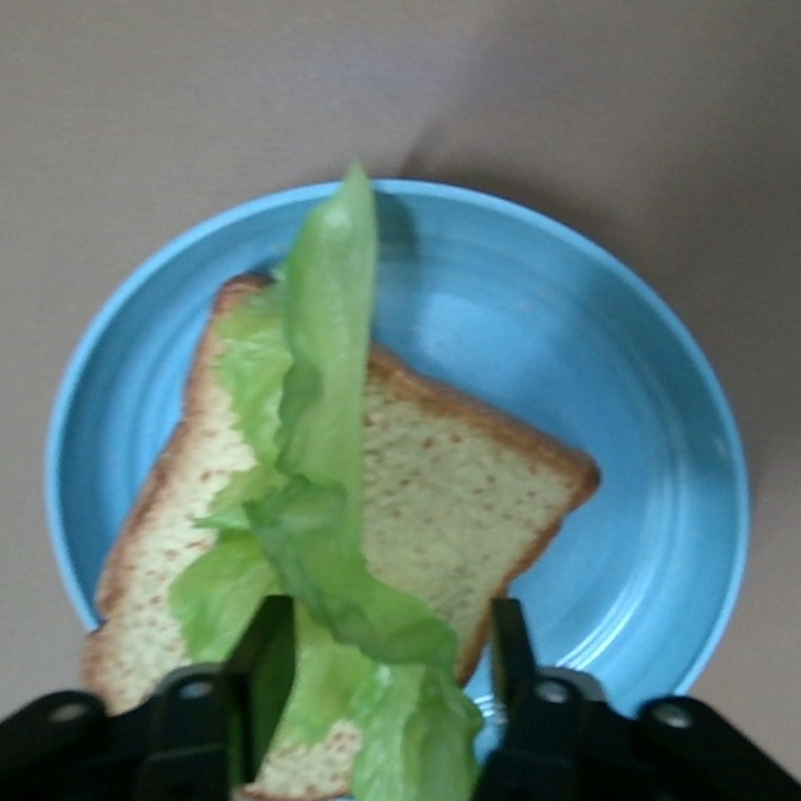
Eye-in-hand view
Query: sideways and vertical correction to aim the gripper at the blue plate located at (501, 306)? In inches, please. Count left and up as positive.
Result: [-1.1, +3.2]
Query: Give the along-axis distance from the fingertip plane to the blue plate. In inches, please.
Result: 1.0
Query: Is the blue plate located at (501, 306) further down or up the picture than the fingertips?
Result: up
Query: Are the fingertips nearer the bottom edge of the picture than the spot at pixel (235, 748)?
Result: no
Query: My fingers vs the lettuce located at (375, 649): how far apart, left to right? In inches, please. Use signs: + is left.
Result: +0.1
